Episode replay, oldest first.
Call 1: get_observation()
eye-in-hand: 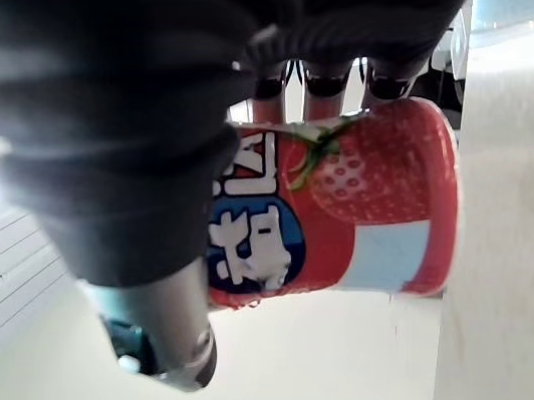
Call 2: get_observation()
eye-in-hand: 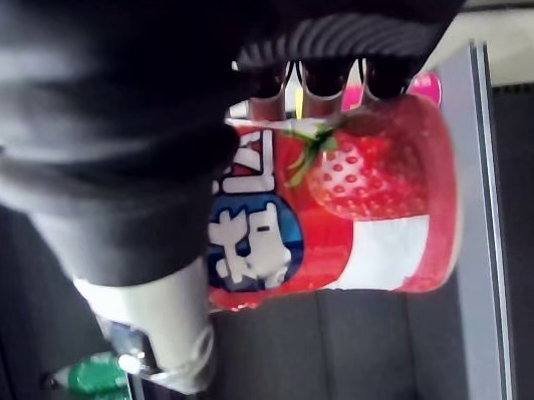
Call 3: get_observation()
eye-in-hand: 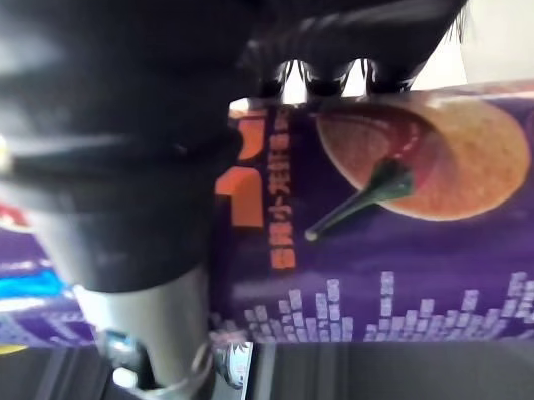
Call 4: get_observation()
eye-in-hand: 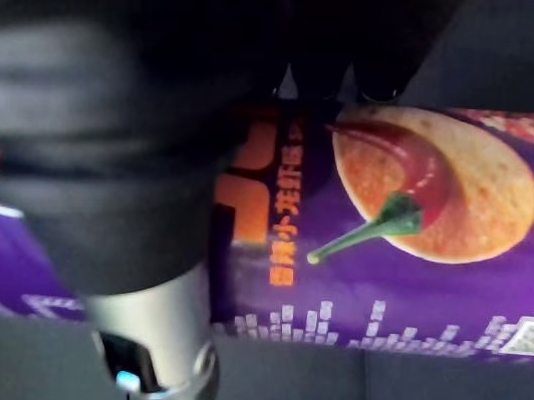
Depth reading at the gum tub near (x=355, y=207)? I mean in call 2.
9.3 cm
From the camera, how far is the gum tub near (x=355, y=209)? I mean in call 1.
9.2 cm
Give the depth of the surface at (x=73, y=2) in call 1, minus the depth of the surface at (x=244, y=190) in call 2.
-5.1 cm
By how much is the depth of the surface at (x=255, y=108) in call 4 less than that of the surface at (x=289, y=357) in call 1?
89.3 cm
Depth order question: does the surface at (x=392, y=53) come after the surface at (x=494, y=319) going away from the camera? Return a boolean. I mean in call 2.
false
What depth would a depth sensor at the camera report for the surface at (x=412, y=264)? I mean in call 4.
7.3 cm
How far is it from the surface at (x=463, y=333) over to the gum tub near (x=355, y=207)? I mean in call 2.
48.5 cm
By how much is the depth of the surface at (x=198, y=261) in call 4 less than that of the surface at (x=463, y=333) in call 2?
38.2 cm
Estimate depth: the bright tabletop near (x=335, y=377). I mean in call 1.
88.2 cm
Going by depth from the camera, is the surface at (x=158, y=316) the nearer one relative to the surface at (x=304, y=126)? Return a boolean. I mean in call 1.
true
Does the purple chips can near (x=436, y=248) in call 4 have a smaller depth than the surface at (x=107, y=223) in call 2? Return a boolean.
false
